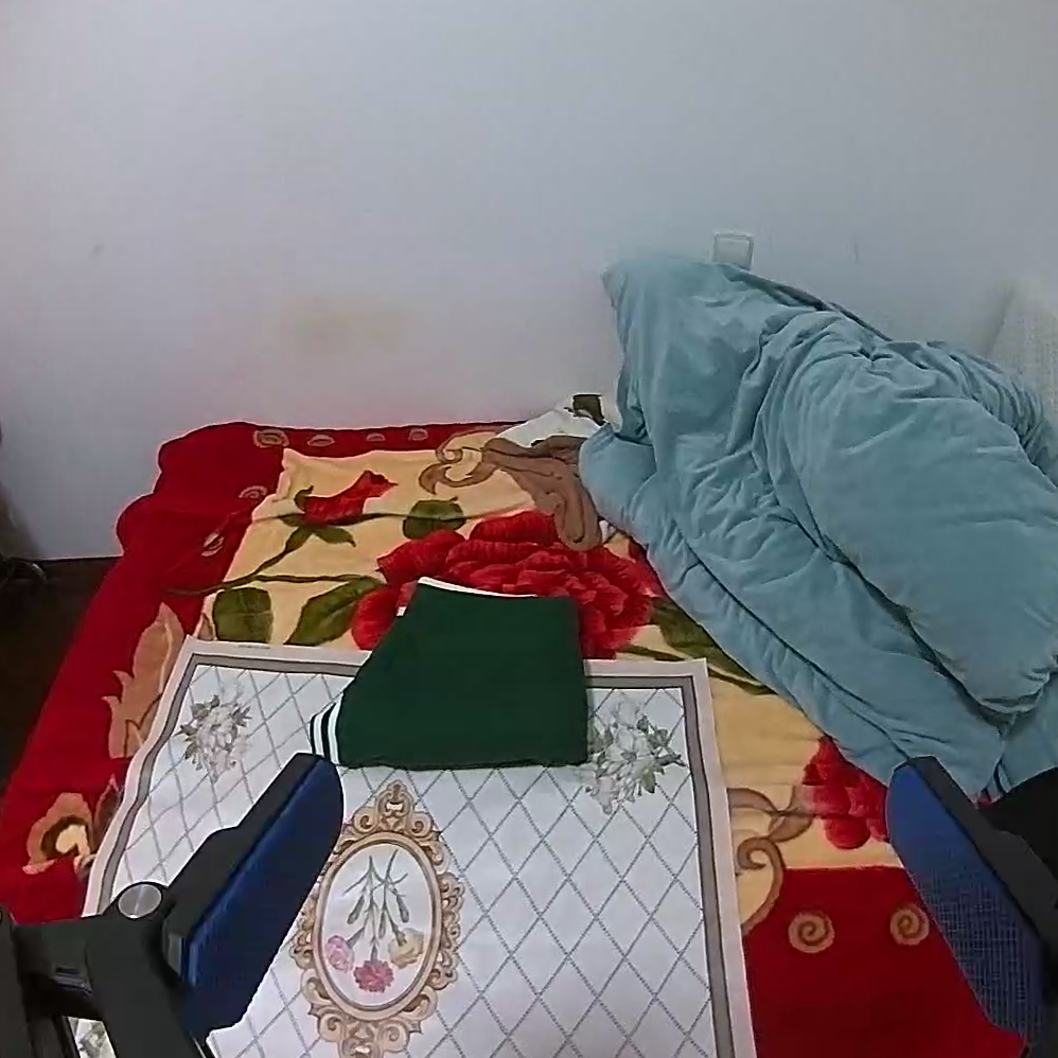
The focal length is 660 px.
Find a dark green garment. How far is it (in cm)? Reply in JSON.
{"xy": [473, 677], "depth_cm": 90.6}
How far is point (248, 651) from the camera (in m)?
0.941
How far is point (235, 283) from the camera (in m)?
1.125
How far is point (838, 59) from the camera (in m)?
0.881
